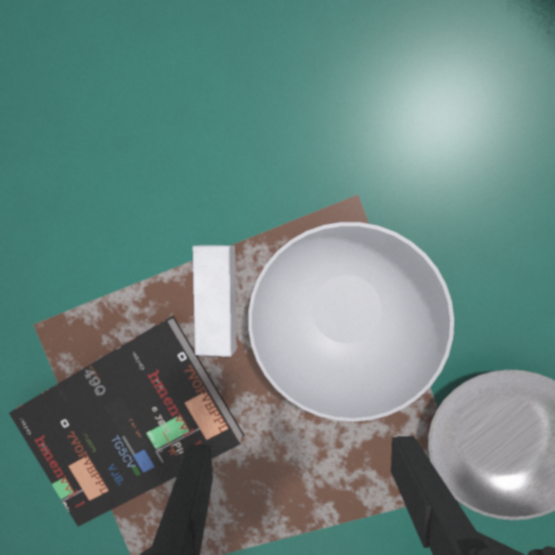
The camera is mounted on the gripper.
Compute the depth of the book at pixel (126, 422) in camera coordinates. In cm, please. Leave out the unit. 46.9
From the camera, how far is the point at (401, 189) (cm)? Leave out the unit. 41.9
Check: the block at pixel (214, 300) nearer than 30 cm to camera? No.
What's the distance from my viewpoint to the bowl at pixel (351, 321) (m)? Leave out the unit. 0.437
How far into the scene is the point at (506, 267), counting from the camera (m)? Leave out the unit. 0.413
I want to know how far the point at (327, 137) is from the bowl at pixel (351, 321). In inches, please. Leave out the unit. 7.4
